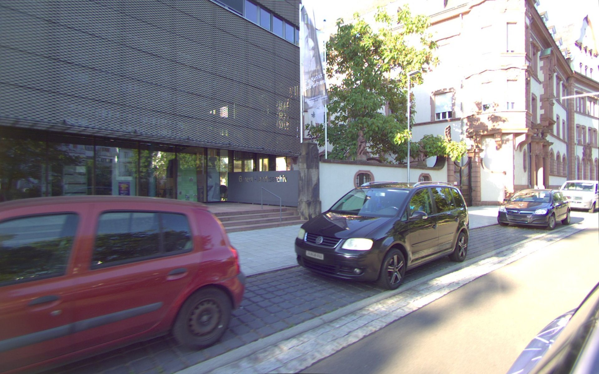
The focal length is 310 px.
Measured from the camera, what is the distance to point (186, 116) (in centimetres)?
1413

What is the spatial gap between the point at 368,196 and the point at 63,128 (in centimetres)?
971

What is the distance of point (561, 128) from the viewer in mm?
35622

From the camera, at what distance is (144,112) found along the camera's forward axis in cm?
1217

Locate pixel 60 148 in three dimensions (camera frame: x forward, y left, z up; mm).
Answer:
(19281, 14599, 2090)

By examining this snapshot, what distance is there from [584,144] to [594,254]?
4649 cm

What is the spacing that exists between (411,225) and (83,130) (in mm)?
10580

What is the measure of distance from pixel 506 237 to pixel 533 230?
2.41m

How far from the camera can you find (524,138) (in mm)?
22728

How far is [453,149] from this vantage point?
1741cm

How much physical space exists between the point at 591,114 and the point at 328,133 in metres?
45.0

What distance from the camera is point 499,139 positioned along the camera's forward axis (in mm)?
22941

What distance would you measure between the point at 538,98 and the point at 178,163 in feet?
101

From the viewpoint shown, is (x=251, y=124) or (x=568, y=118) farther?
(x=568, y=118)

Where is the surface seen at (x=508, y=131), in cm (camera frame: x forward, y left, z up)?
(2278, -1568, 371)

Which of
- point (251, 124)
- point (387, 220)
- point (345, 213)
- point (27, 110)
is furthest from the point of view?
point (251, 124)

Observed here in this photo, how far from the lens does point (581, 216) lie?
621 inches

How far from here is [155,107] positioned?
1254 centimetres

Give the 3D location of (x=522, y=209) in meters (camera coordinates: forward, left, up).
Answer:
(11.64, -8.54, -0.93)

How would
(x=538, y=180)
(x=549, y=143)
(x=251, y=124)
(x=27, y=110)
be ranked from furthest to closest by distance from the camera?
(x=549, y=143)
(x=538, y=180)
(x=251, y=124)
(x=27, y=110)

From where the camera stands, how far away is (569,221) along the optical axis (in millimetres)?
13075

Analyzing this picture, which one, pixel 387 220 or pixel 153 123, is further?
pixel 153 123

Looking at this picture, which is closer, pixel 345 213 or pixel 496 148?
pixel 345 213
